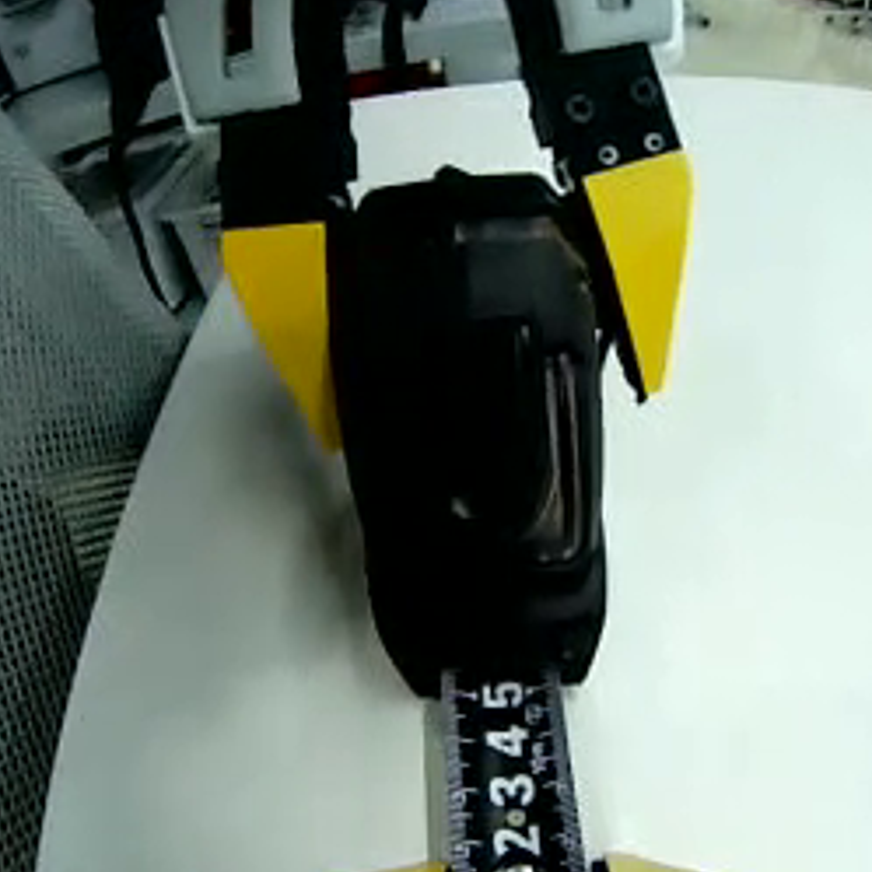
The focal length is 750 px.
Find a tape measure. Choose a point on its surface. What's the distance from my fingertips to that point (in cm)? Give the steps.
Where the fingertips would meet: at (525, 858), depth ≈ 12.5 cm
Tape measure: at (520, 866), depth ≈ 11.7 cm
Ahead = object depth - fingertip depth = 11.7 - 12.5 = -0.8 cm
Right of the fingertips ≈ -0.1 cm
Down from the fingertips ≈ -0.3 cm
Straight-line distance = √(ahead² + right² + down²) = √((-0.8)² + (-0.1)² + (-0.3)²) = 0.9 cm
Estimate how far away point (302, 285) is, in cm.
12.9
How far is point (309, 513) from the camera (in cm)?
19.0
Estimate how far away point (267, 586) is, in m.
0.175
